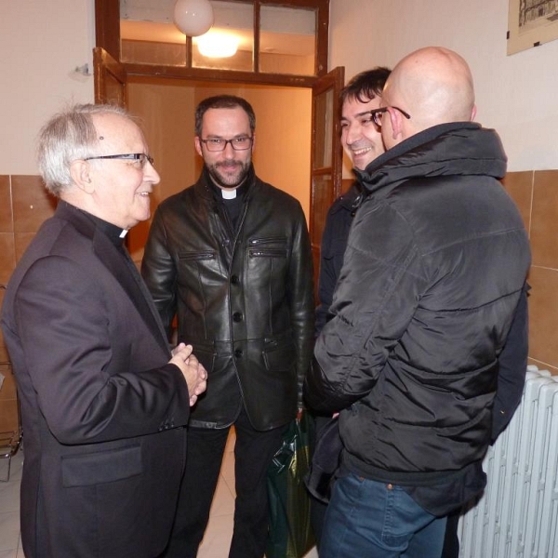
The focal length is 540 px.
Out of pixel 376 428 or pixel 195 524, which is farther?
pixel 195 524

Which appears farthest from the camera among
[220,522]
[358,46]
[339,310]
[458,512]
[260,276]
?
[358,46]

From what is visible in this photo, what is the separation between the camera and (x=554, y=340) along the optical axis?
1707 millimetres

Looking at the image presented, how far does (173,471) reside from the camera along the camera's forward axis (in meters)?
1.33

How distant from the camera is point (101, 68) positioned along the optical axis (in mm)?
2758

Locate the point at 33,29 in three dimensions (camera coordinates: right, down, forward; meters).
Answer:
(-1.40, -1.42, 3.10)

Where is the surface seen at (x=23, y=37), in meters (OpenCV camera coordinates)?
(-1.45, -1.37, 3.09)

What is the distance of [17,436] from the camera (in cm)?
324

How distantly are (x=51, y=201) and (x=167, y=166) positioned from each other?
3624 millimetres

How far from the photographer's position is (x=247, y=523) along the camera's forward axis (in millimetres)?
1996

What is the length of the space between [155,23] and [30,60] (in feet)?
2.48

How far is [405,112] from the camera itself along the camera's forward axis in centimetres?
119

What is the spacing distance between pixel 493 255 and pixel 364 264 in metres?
0.26

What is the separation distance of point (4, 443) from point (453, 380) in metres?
3.08

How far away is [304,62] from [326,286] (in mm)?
2259

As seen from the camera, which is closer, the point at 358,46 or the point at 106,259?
the point at 106,259

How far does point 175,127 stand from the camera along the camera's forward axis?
6844mm

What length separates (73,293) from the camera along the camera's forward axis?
1.07 metres

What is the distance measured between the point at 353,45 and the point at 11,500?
122 inches

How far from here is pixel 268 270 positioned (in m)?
1.91

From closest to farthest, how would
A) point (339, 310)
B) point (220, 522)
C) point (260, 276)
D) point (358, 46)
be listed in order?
point (339, 310) → point (260, 276) → point (220, 522) → point (358, 46)

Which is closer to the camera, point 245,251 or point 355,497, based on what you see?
point 355,497

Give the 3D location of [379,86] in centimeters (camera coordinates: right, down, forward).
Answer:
(32, -61, 172)
